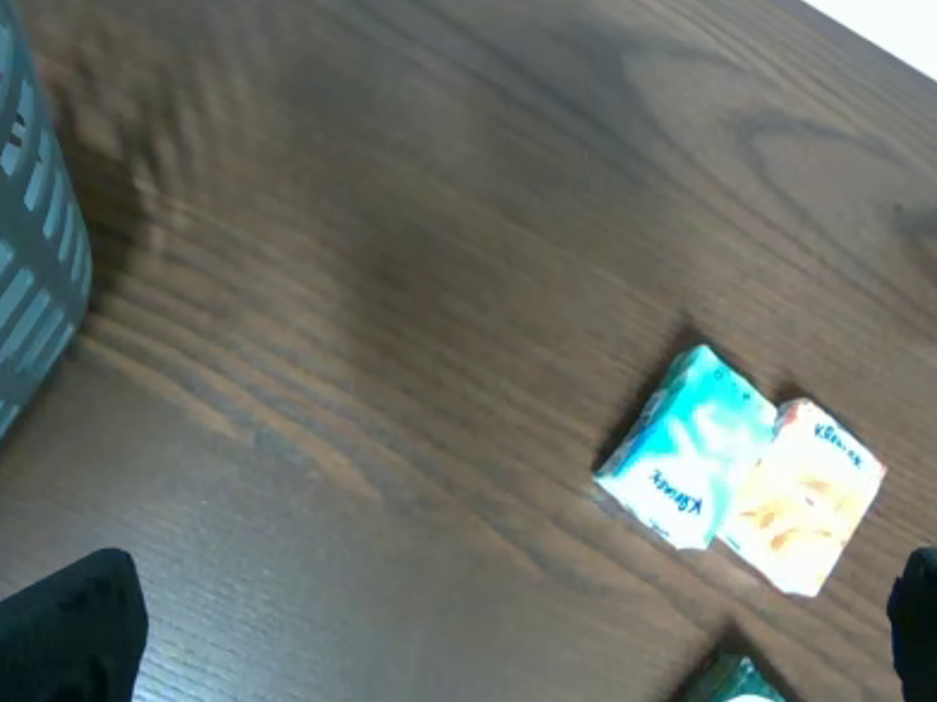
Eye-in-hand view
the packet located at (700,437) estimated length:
0.076 metres
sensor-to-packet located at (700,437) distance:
0.333 metres
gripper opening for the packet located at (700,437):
0.048 metres
